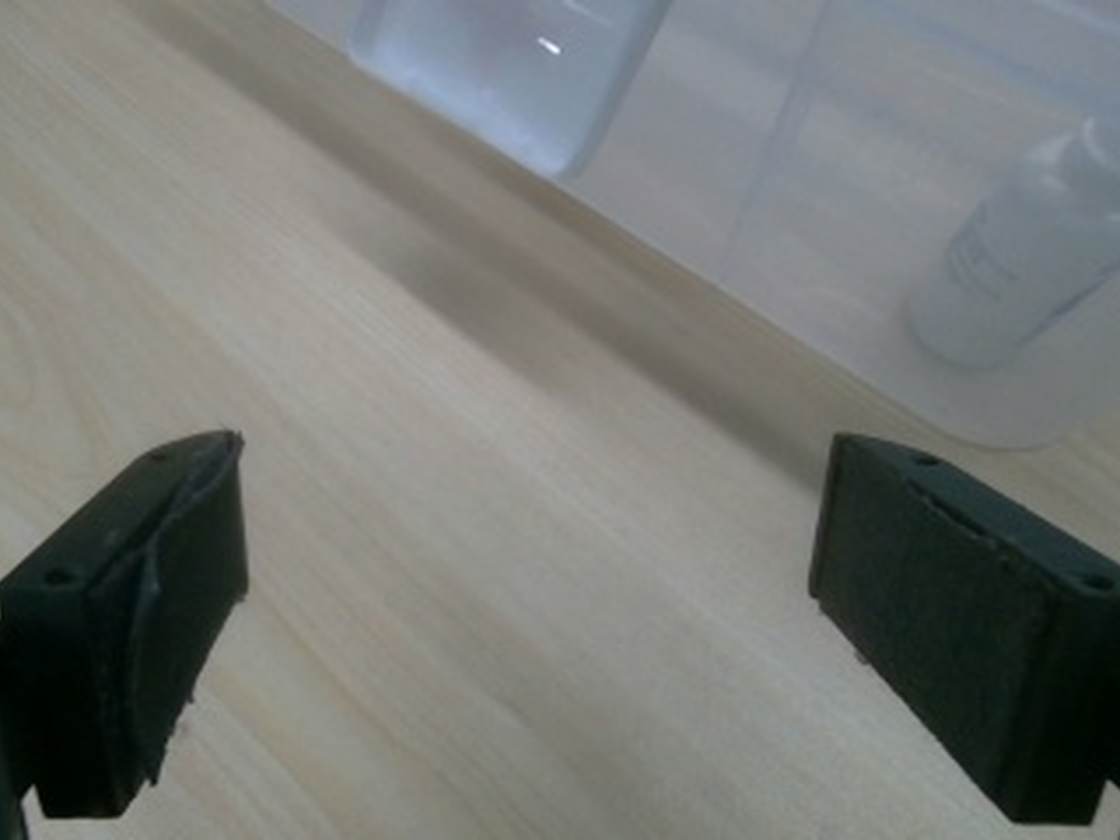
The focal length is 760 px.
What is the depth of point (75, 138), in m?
0.25
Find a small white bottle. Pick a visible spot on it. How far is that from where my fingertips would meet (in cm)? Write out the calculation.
Where the fingertips would meet: pixel (517, 464), depth ≈ 11.2 cm
Small white bottle: pixel (1030, 225), depth ≈ 16.0 cm
Ahead = object depth - fingertip depth = 16.0 - 11.2 = 4.8 cm
Right of the fingertips ≈ 11.2 cm
Down from the fingertips ≈ -4.8 cm
Distance = √(ahead² + right² + down²) = √(4.8² + 11.2² + (-4.8)²) = 13.1 cm
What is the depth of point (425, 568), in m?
0.18
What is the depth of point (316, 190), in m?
0.23
